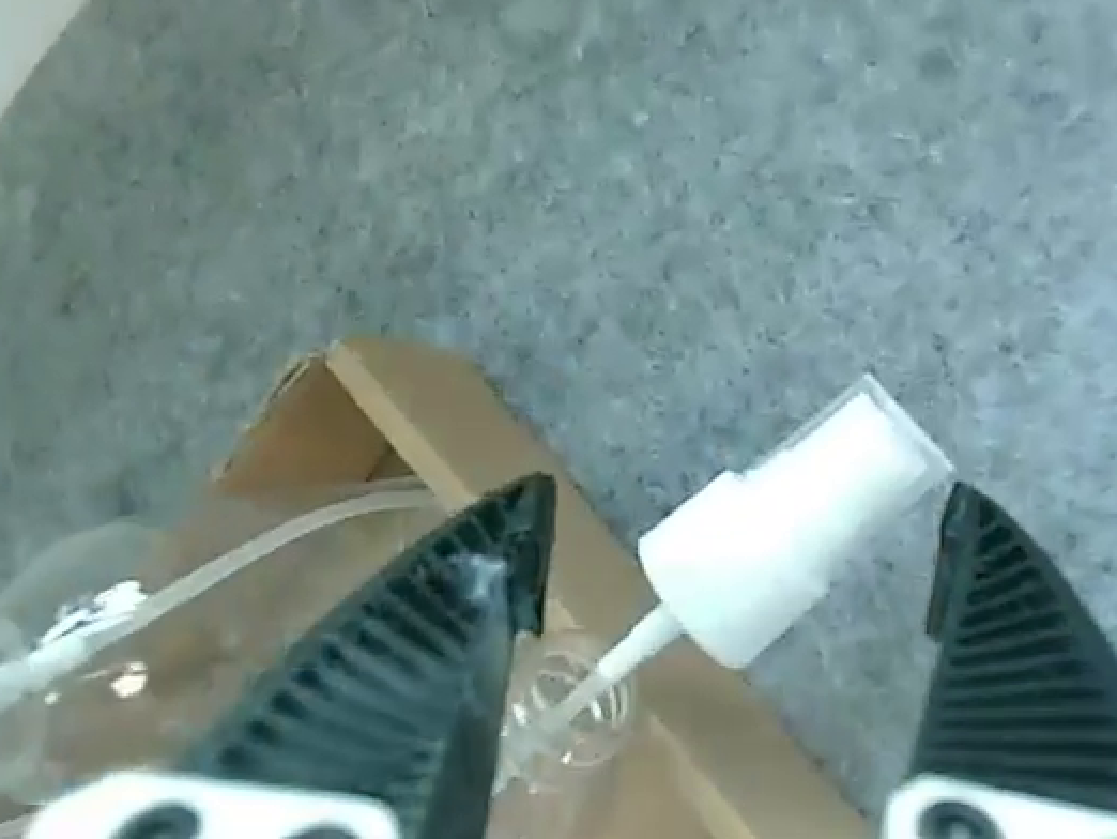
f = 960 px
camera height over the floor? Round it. 18 centimeters
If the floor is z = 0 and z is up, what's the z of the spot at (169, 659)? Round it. 8 centimeters
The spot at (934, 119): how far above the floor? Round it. 0 centimeters
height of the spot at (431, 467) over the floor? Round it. 4 centimeters
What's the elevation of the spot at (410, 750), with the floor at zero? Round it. 11 centimeters
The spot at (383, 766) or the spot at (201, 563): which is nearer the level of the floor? The spot at (201, 563)
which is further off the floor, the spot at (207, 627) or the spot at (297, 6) The spot at (207, 627)
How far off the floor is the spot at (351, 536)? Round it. 4 centimeters
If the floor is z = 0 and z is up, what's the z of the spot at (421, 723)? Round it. 11 centimeters
